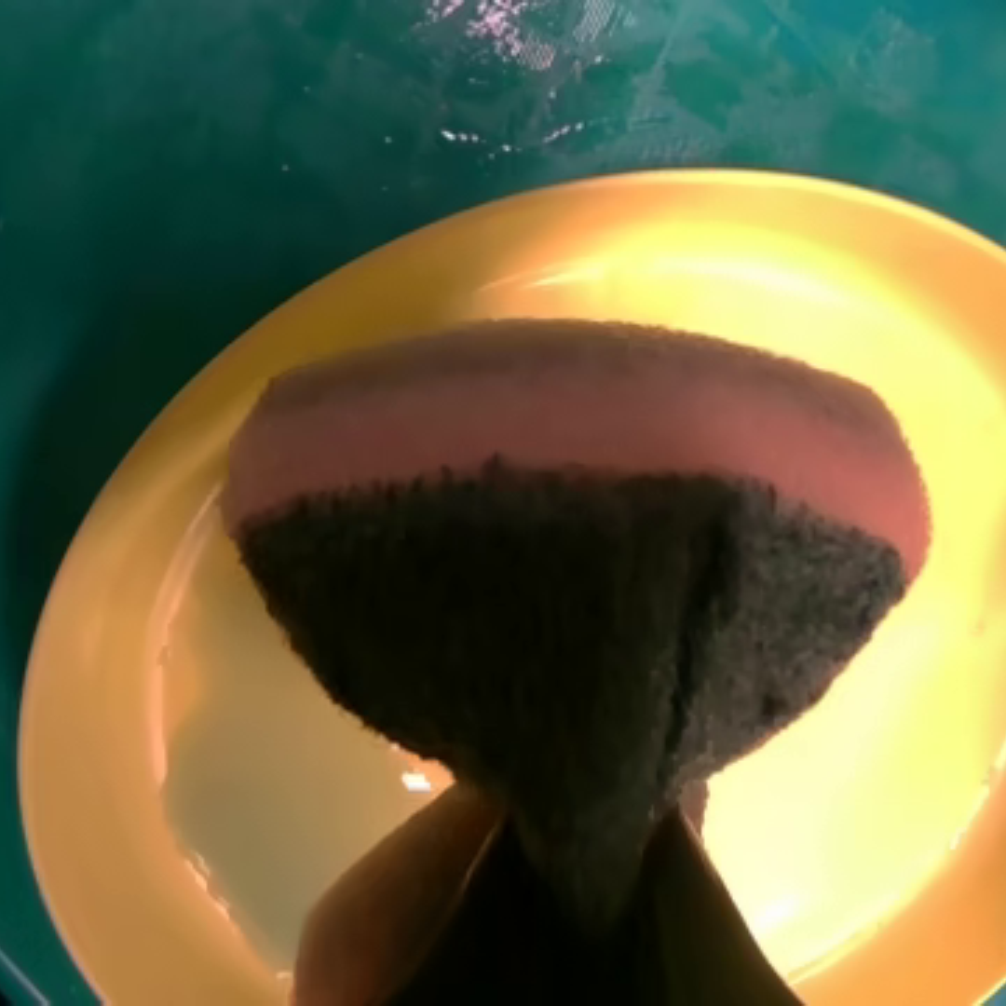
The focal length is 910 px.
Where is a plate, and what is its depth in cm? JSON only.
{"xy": [917, 825], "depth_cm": 18.3}
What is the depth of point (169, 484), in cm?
12.6
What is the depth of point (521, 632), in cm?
7.0
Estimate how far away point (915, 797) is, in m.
0.18
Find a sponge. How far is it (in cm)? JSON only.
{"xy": [577, 518], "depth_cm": 6.7}
